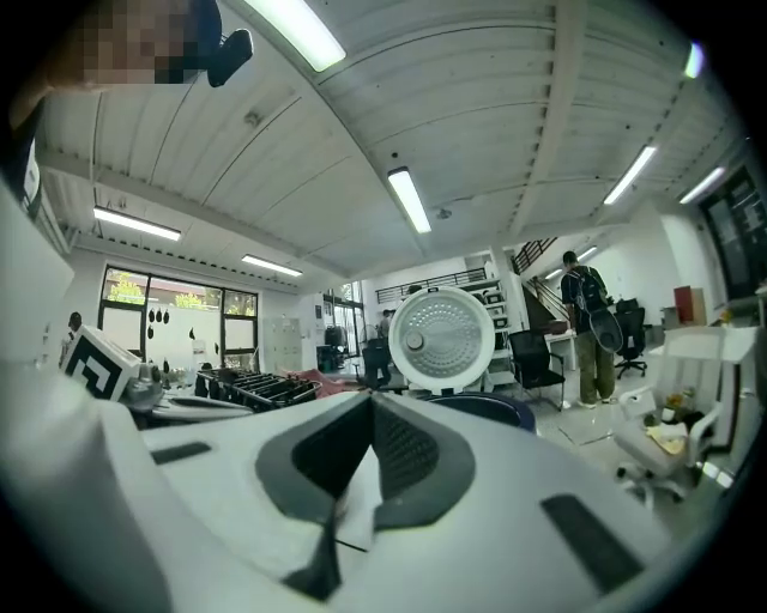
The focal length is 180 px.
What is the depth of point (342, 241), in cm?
304.4
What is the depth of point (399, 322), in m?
0.481
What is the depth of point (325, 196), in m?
1.978
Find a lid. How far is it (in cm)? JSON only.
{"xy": [440, 338], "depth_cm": 44.8}
